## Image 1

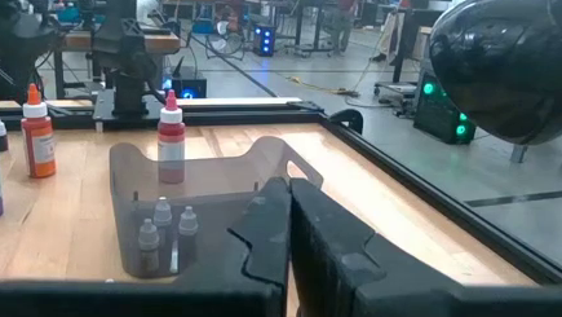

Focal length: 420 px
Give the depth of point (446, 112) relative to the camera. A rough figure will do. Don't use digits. eleven feet
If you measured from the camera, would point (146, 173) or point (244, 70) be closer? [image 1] point (146, 173)
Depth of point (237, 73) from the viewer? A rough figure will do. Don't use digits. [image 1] thirteen feet
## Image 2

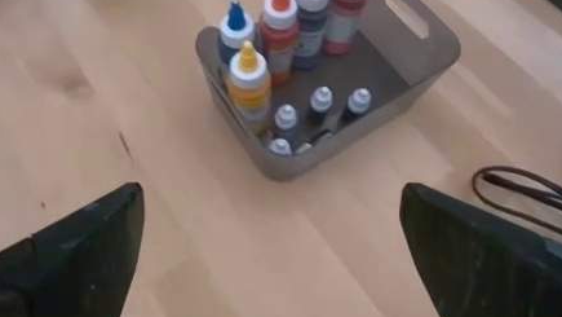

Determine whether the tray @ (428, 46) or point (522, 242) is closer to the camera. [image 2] point (522, 242)
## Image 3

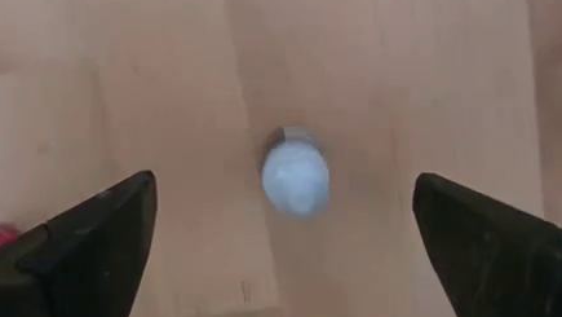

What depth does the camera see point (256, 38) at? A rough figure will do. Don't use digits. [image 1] fifteen feet
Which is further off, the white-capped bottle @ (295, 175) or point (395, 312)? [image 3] point (395, 312)
